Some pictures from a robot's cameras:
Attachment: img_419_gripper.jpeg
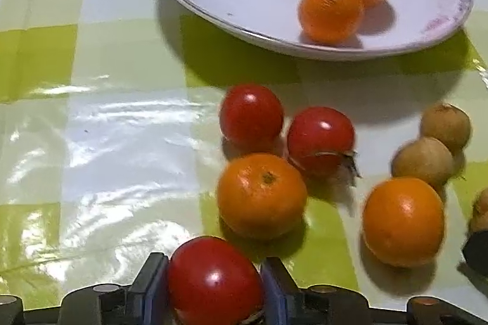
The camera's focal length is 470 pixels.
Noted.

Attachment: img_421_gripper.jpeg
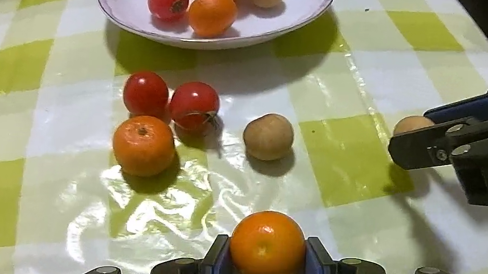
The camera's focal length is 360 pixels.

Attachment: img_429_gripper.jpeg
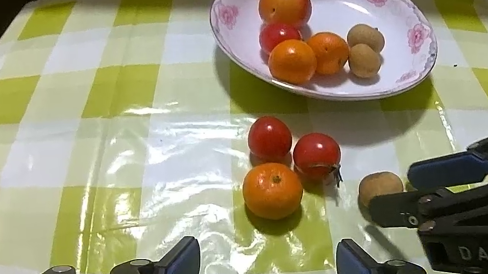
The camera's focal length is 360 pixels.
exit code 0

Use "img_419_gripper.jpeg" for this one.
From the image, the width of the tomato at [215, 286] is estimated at 3 cm.
